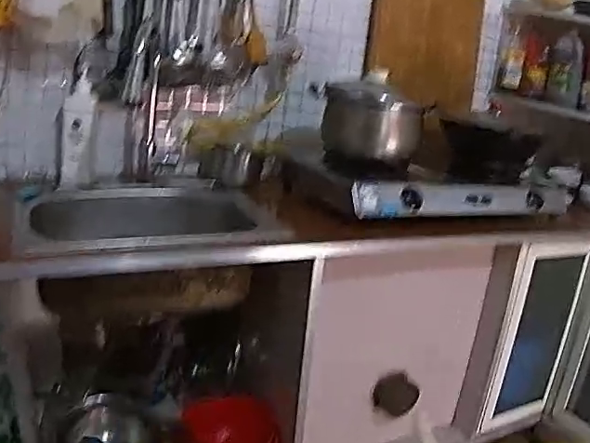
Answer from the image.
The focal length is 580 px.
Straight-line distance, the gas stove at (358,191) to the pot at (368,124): 0.6 ft.
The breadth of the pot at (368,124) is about 0.7 ft.
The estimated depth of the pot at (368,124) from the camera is 4.1 ft.
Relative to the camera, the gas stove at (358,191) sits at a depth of 3.8 ft.
